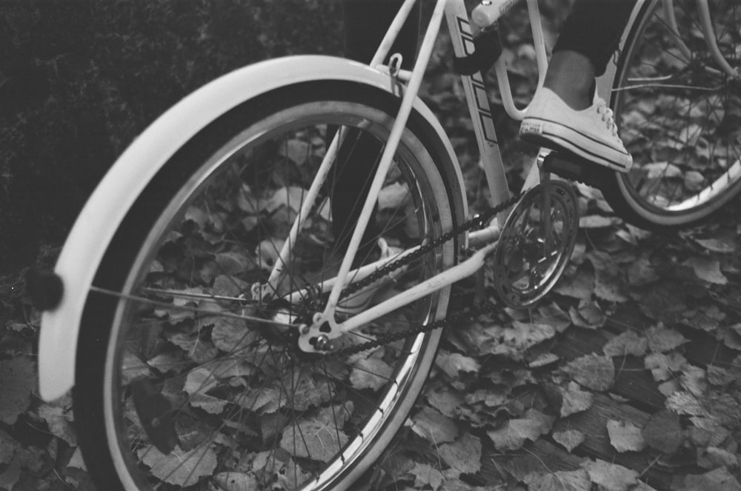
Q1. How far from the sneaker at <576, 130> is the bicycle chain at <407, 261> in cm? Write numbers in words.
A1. twenty-nine centimetres

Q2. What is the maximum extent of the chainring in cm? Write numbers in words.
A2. twenty centimetres

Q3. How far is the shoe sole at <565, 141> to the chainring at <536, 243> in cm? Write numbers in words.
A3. twenty centimetres

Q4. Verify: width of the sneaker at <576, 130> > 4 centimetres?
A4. yes

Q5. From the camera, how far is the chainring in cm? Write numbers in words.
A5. one hundred sixty-two centimetres

